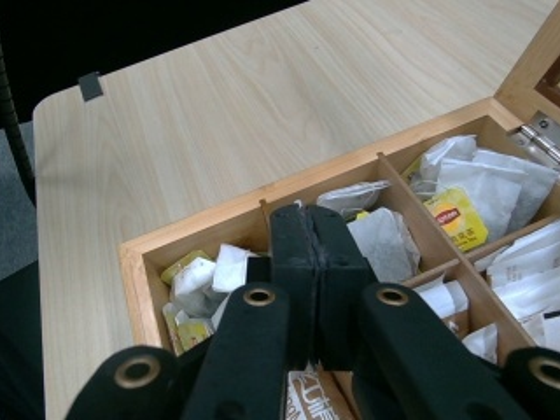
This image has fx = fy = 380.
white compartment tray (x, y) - not in this picture
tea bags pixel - (378,240)
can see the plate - no
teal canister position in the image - not found
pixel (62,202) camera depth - 0.316 m
